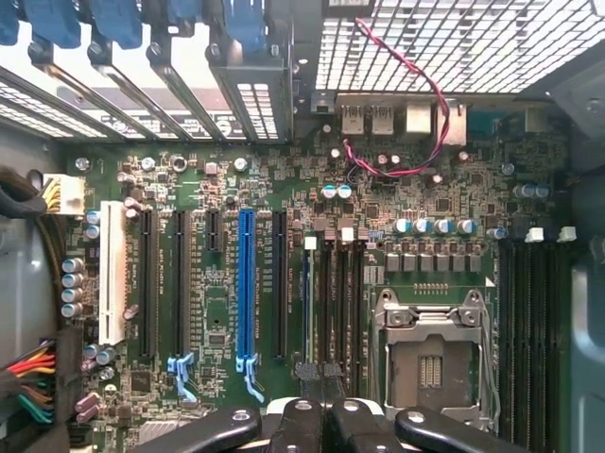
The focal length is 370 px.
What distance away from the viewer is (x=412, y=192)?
239 mm

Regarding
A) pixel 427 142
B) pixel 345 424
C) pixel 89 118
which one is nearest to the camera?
pixel 345 424

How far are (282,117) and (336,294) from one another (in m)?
0.114

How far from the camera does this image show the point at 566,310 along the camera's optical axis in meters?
0.240

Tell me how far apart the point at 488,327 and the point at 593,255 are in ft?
0.249

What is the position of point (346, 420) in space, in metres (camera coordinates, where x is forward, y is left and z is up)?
(0.090, -0.011, -0.046)

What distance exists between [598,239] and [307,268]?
0.175 meters

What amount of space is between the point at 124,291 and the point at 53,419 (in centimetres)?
8.0

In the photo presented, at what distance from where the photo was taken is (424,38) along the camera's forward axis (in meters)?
0.145

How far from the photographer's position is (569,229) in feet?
0.727

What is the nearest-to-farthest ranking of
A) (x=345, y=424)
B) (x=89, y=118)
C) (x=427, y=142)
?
(x=345, y=424), (x=89, y=118), (x=427, y=142)

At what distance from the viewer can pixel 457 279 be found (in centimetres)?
23.9

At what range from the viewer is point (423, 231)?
0.757 feet

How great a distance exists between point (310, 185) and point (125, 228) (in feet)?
0.396

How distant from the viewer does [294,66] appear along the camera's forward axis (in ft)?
0.512

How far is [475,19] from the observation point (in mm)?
131

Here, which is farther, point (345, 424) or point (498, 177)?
point (498, 177)

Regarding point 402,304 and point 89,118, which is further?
point 402,304

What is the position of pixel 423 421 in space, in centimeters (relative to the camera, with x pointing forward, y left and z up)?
(8.5, -2.8, -4.4)

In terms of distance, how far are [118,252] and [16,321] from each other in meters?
0.064

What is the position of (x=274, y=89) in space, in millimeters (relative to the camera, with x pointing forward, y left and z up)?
(147, 11, 56)

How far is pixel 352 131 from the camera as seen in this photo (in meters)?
0.224

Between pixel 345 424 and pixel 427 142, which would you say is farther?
pixel 427 142
